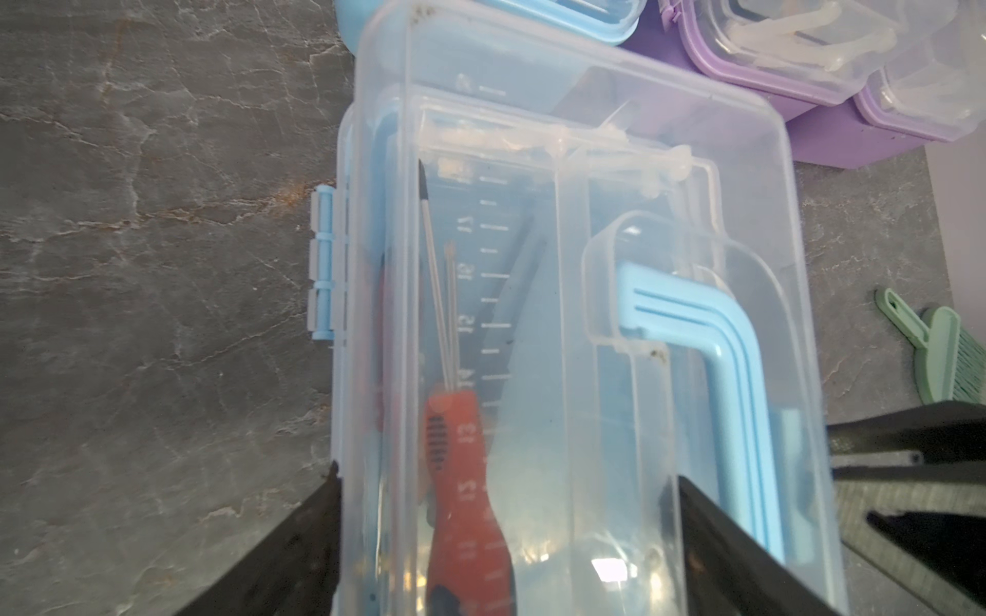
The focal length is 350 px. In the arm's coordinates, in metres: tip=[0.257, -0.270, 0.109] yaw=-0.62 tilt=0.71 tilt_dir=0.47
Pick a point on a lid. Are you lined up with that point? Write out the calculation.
Lid: at (806, 50)
Where the gripper would land if it went straight down: (428, 430)
Gap right in the picture ≈ 0.200 m
Gap up in the picture ≈ 0.204 m
Picture right, in the arm's axes = (cos(yaw), sin(yaw)) = (cos(-0.62), sin(-0.62)) = (0.814, -0.581)
Picture up, in the arm's axes = (-sin(yaw), cos(yaw)) = (0.581, 0.814)
Move = gap right × picture right + gap up × picture up = 0.200 × (0.814, -0.581) + 0.204 × (0.581, 0.814) = (0.281, 0.050) m
New position = tip + move = (0.257, -0.270) + (0.281, 0.050) = (0.538, -0.220) m
Distance to move = √(0.281² + 0.050²) = 0.285 m
Lined up (within 0.02 m)? 0.285 ≥ 0.02, so no
